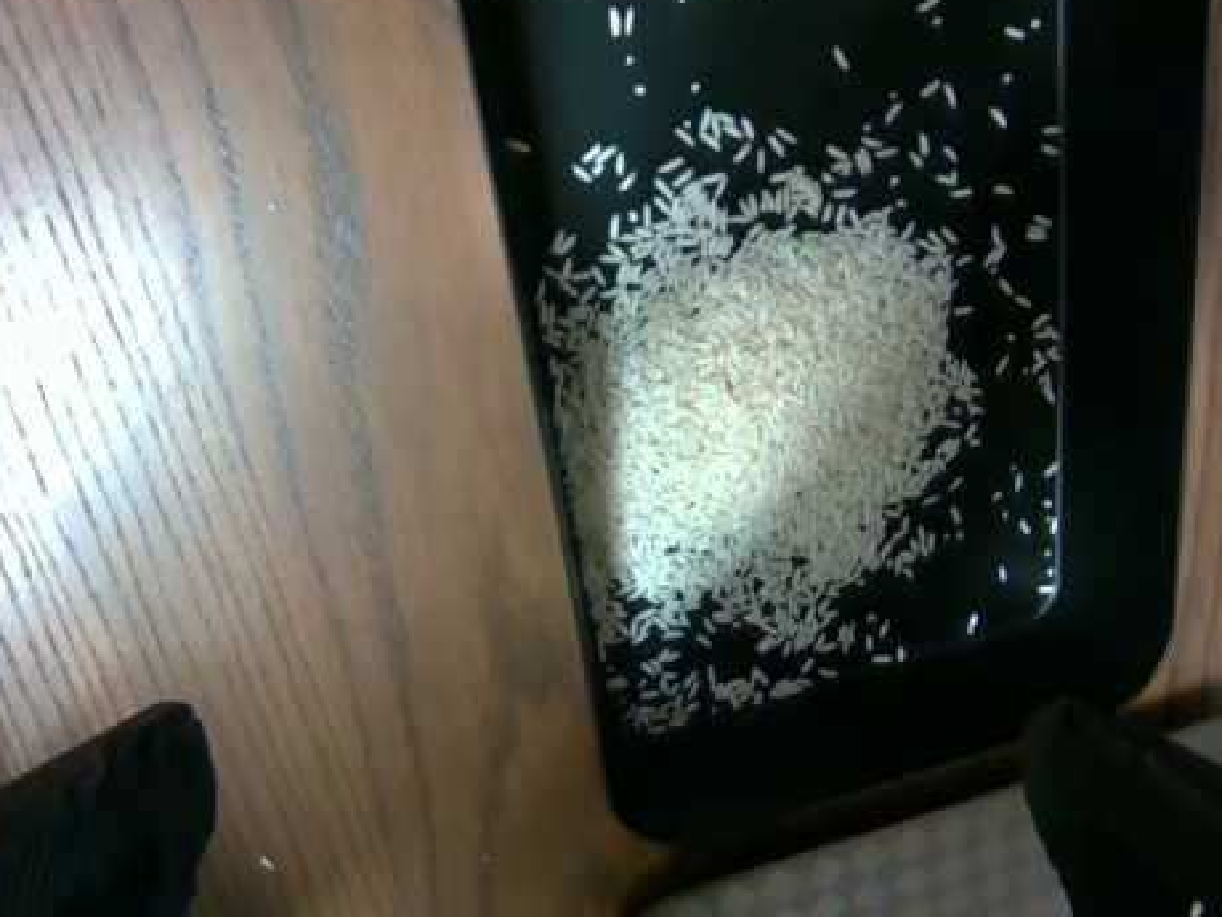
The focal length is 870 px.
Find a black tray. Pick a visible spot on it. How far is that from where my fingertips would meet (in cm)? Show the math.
Where the fingertips would meet: pixel (604, 746), depth ≈ 9.5 cm
Black tray: pixel (726, 772), depth ≈ 28.4 cm
Ahead = object depth − fingertip depth = 28.4 − 9.5 = 18.9 cm
Right of the fingertips ≈ 3.8 cm
Down from the fingertips ≈ 7.5 cm
Straight-line distance = √(ahead² + right² + down²) = √(18.9² + 3.8² + 7.5²) = 20.7 cm
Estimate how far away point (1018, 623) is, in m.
0.31
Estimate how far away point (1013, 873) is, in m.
0.34
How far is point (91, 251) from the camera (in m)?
0.21
